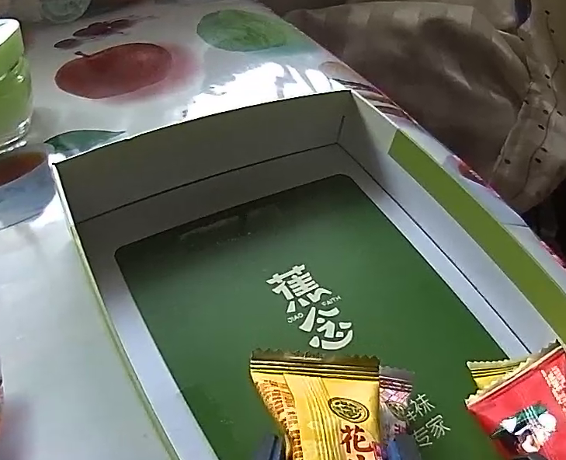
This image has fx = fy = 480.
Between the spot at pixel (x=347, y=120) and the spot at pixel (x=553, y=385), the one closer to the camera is the spot at pixel (x=553, y=385).
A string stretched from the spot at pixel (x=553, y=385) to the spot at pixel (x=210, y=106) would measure twenty-three centimetres.
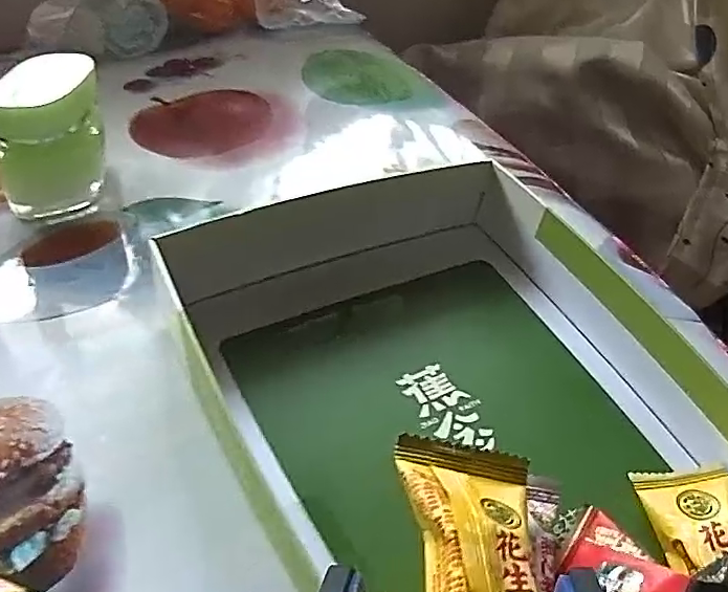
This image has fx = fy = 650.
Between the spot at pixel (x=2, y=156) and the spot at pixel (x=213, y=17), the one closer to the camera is the spot at pixel (x=2, y=156).
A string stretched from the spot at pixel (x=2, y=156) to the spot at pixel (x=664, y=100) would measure fifty-four centimetres.
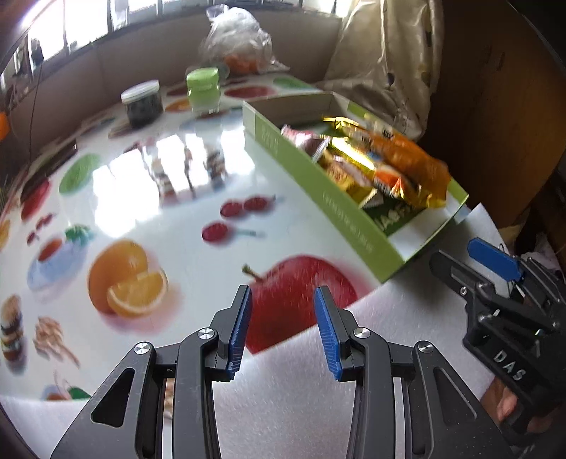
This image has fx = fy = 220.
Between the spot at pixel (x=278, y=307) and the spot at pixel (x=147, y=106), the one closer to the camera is the spot at pixel (x=278, y=307).
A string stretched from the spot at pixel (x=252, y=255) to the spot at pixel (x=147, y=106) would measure thirty-two centimetres.
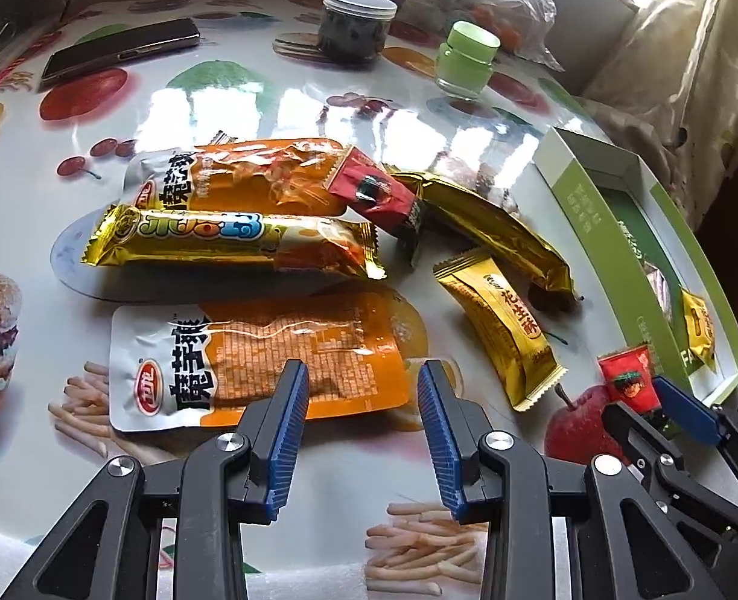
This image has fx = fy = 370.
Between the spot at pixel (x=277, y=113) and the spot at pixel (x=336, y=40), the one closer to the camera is the spot at pixel (x=277, y=113).
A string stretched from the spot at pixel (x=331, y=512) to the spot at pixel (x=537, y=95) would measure forty-seven centimetres.
